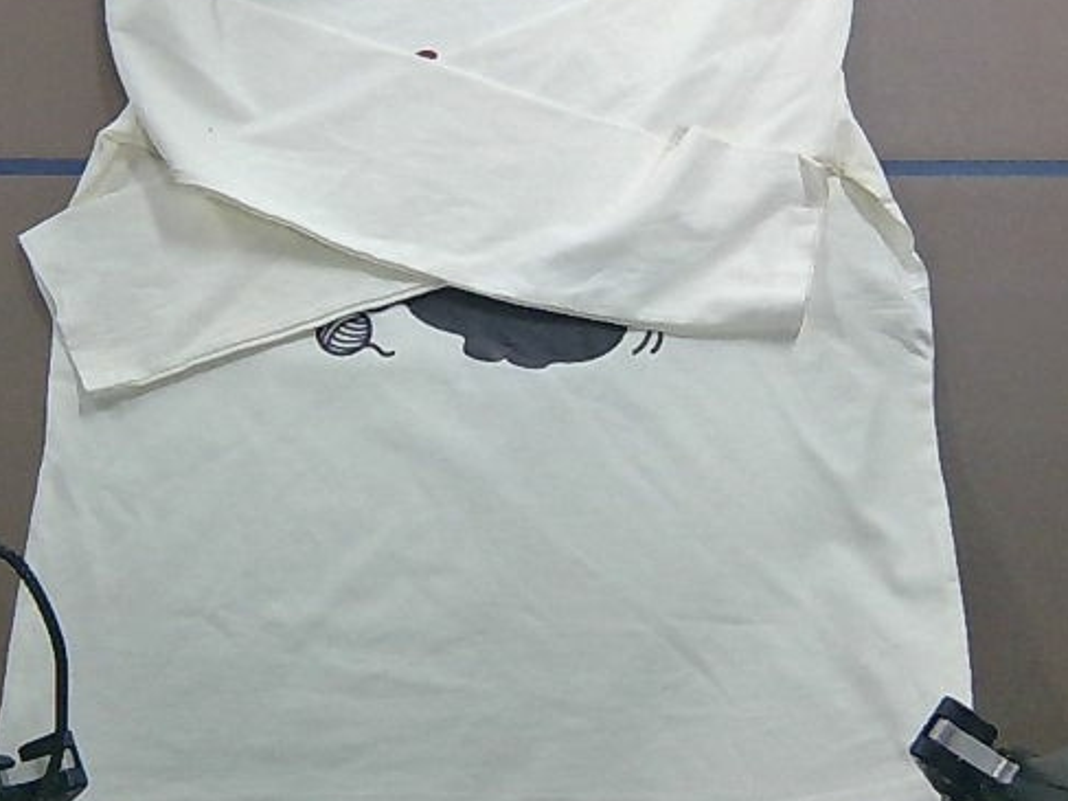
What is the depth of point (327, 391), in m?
0.850
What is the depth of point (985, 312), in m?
0.865
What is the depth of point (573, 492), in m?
0.817
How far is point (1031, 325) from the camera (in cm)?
86.6
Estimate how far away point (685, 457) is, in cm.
83.6
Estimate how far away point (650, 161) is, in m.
0.885
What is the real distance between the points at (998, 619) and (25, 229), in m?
0.581
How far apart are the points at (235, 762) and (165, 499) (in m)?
0.145
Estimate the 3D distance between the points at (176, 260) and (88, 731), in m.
0.261
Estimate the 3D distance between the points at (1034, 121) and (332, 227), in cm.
42.0
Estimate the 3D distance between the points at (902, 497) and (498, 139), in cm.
30.8
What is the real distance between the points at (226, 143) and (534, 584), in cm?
30.9
